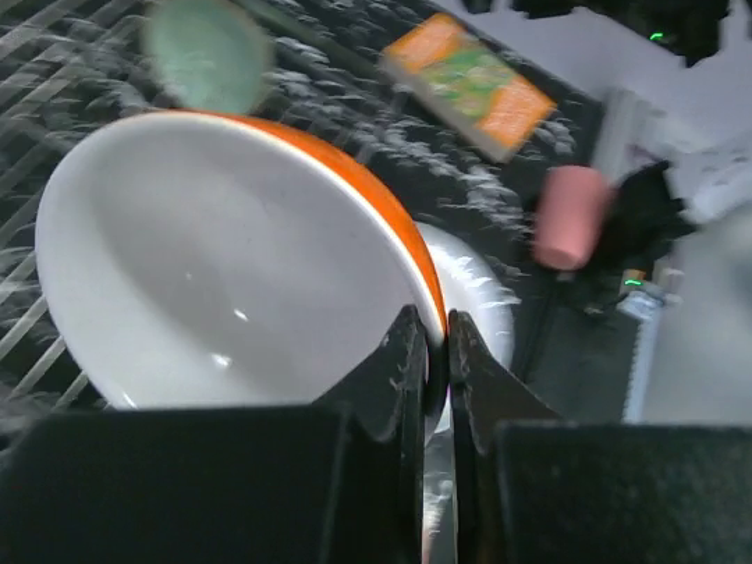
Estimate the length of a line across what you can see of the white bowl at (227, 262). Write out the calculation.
Real size ≈ 9.5 cm
Opposite edges: (38, 263), (427, 252)
Size in the image = √((427 − 38)² + (263 − 252)²) = 389 px
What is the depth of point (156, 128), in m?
0.128
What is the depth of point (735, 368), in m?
0.678
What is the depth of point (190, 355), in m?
0.161
